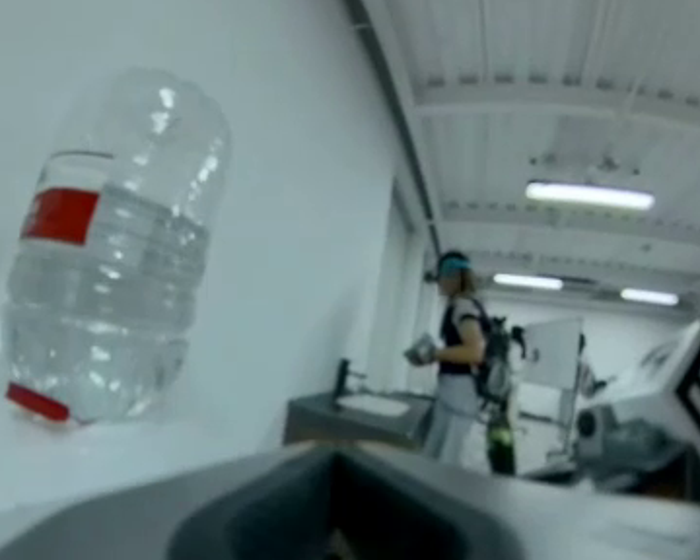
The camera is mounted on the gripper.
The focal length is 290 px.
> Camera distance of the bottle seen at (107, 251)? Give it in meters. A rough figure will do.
0.25
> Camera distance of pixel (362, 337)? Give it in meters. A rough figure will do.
1.80
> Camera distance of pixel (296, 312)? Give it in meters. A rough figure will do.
1.08
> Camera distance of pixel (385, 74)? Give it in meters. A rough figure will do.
1.91
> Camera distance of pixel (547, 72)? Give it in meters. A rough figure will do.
1.61
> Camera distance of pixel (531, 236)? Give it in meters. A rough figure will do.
3.81
